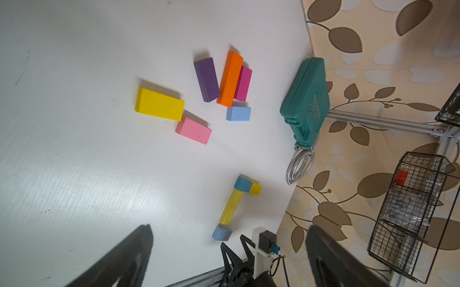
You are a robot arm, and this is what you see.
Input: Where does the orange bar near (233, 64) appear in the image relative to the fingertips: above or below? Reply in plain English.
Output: The orange bar near (233, 64) appears above the fingertips in the image.
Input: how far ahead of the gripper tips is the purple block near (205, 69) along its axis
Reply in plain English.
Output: The forward distance from the fingertips along the gripper's axis to the purple block near (205, 69) is 21.1 cm.
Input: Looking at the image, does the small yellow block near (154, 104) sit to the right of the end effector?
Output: No
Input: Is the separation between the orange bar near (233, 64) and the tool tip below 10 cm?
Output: No
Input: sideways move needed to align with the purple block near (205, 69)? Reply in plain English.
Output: Centering the tool tip on the purple block near (205, 69) calls for a sideways translation of 3.8 cm left.
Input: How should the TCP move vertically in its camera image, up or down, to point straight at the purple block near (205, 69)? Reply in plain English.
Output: For the fingers to point right at the purple block near (205, 69), the wrist-cam view says move up.
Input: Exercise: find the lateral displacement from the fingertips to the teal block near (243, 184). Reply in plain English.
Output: The off-center distance of the teal block near (243, 184) from the gripper centerline is 3.6 cm right.
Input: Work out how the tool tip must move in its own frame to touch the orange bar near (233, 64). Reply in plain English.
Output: The fingertips will meet the orange bar near (233, 64) after a gripper-frame move of 0.8 cm right, 7.6 cm up and 25.4 cm forward.
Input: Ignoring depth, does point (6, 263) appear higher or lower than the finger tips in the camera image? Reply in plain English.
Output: Point (6, 263) is lower in the camera image.
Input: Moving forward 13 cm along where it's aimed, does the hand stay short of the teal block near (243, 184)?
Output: Yes
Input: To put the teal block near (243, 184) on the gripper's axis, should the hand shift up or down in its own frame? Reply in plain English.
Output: For pointing at the teal block near (243, 184), the required vertical shift in gripper coordinates is down.
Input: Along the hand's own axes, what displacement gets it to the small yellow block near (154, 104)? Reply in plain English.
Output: In the gripper frame, the offset from the fingertips to the small yellow block near (154, 104) is 9.9 cm left, 3.5 cm up and 14.8 cm forward.
